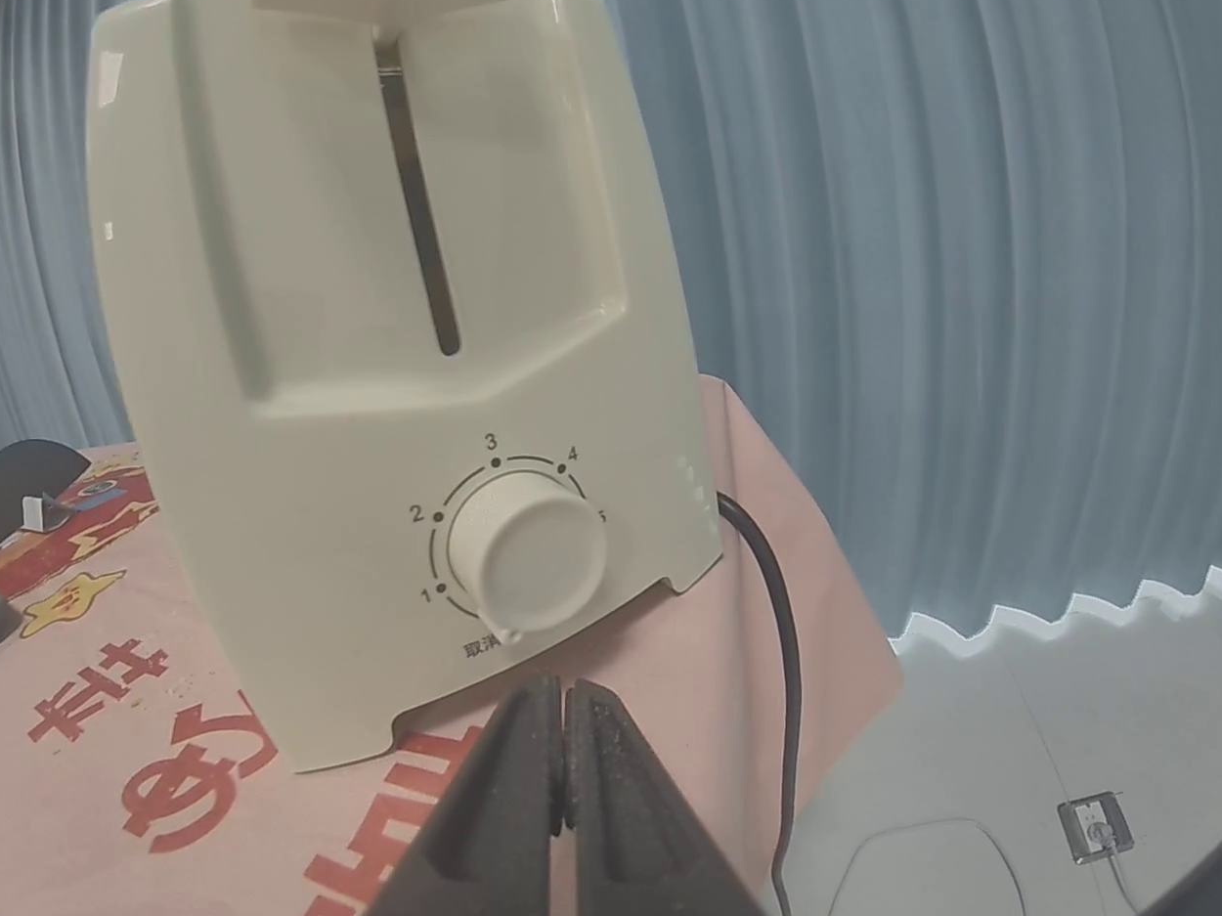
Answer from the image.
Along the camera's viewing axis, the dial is 91 mm out.
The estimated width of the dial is 29 mm.
